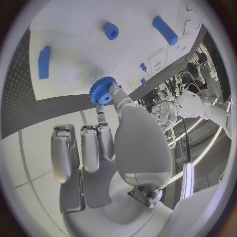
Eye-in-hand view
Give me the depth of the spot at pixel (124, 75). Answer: About 182mm
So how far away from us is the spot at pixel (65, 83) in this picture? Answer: About 100mm
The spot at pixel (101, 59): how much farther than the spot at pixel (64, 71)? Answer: About 21mm
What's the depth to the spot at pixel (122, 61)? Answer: About 127mm
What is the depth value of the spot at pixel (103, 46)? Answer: About 78mm
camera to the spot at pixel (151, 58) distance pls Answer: About 140mm
